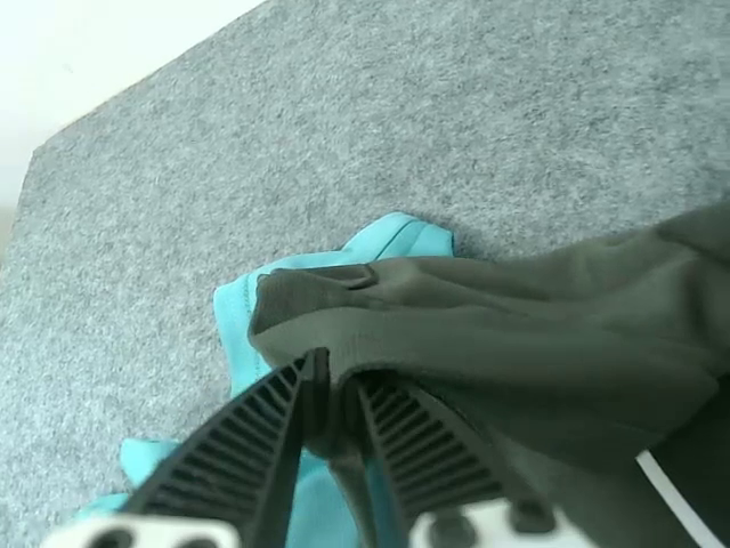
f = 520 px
Q: Need depth of the spot at (230,517) from the camera. A rough figure will do.
A: 8 centimetres
Q: In three-dimensional space, how far apart are the spot at (139,46) and the spot at (230,517)? A rough figure will do.
A: 45 centimetres
Q: Quick check: how far is the spot at (702,106) from the spot at (120,69)? A rough figure will do.
A: 43 centimetres
